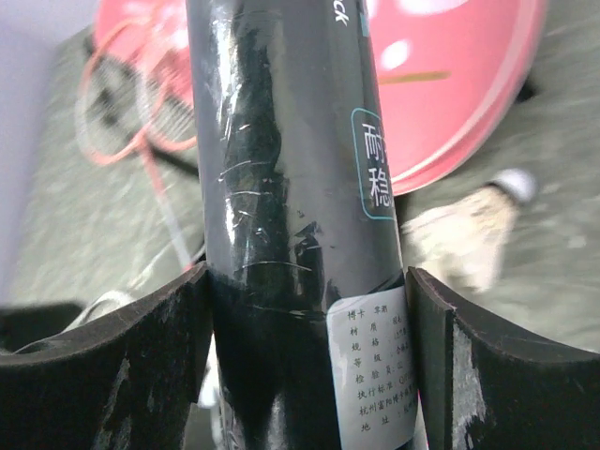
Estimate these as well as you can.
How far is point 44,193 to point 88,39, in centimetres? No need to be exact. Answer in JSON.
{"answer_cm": 28}
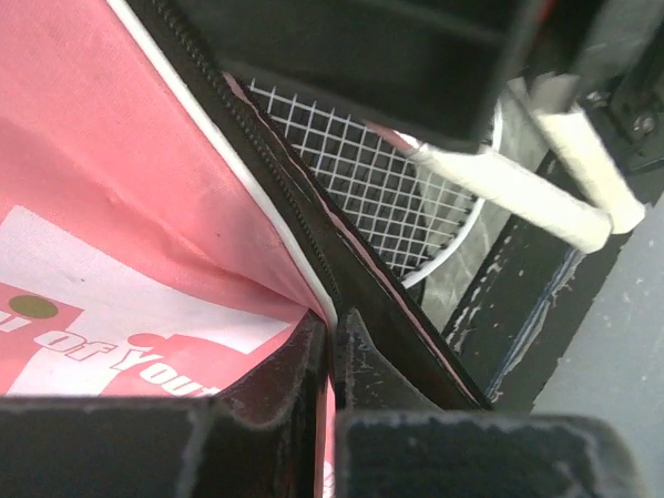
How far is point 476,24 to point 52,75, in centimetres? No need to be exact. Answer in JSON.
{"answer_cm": 12}
